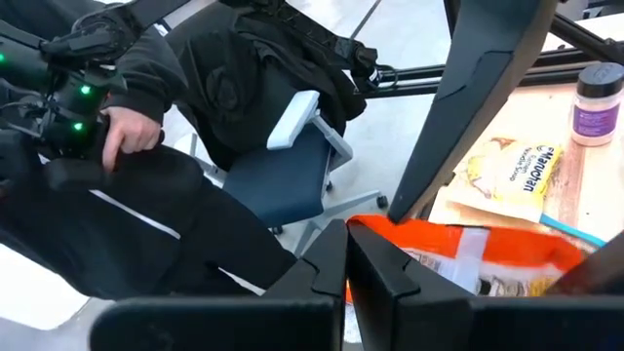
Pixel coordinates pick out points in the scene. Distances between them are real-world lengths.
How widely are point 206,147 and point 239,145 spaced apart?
0.455ft

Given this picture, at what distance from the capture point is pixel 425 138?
0.087 m

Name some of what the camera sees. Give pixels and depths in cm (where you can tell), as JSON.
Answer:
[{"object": "purple-labelled bottle", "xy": [596, 97], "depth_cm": 40.0}, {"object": "orange packet", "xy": [468, 255]}, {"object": "yellow ramen packet", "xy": [512, 175], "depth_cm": 44.5}]

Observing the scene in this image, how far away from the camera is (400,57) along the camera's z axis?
7.970 feet

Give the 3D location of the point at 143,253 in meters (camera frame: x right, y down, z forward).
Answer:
(-0.402, 0.178, 0.742)

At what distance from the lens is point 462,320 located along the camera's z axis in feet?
0.123

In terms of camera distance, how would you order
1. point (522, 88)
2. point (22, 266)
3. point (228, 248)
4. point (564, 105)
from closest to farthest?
point (564, 105) → point (522, 88) → point (228, 248) → point (22, 266)

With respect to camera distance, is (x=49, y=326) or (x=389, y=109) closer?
(x=389, y=109)

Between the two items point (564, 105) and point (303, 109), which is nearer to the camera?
point (564, 105)

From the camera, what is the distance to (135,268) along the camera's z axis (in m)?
0.738

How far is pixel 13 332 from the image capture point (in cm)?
254.8

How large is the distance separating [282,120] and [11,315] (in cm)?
276.6

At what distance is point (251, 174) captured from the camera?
1.314m

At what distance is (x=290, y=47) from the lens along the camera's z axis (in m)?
1.060

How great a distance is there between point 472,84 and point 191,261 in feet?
2.903

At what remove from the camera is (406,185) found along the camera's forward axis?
0.091 meters

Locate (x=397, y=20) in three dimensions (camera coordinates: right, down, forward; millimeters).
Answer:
(757, -1417, 2831)

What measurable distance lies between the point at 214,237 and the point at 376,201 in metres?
0.978
